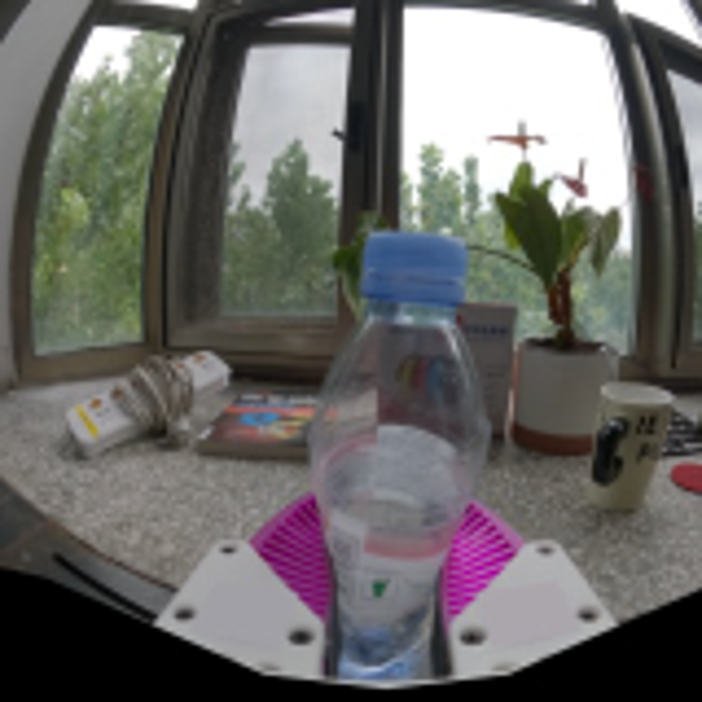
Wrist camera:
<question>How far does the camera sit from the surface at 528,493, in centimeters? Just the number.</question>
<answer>38.7</answer>
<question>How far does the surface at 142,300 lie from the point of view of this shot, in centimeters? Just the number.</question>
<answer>94.5</answer>
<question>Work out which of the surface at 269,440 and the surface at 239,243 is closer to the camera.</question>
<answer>surface at 269,440</answer>
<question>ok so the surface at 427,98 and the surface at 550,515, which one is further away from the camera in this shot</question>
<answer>surface at 427,98</answer>
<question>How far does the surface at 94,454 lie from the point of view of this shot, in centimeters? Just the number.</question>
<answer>43.9</answer>
